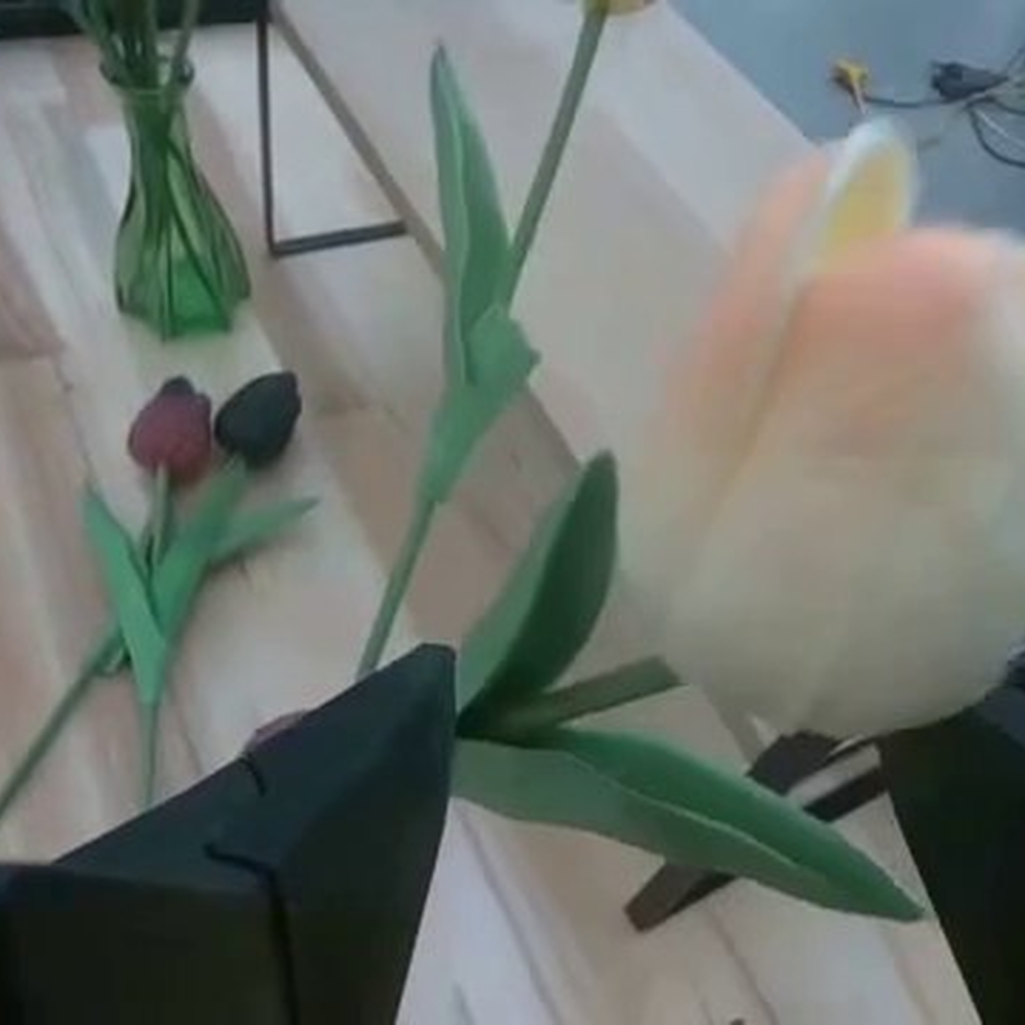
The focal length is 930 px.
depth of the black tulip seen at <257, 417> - 16.3 inches
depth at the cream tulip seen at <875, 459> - 2.8 inches
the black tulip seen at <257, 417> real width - 1.8 inches
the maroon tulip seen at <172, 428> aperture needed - 1.6 inches
